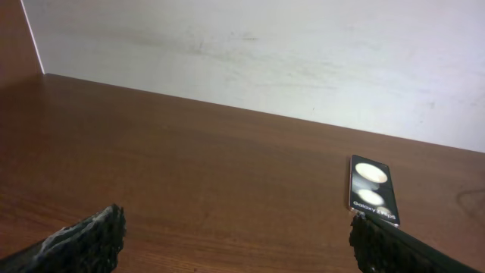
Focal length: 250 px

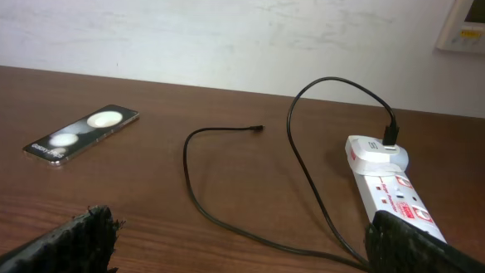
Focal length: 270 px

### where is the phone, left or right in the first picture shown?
right

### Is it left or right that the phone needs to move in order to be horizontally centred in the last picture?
right

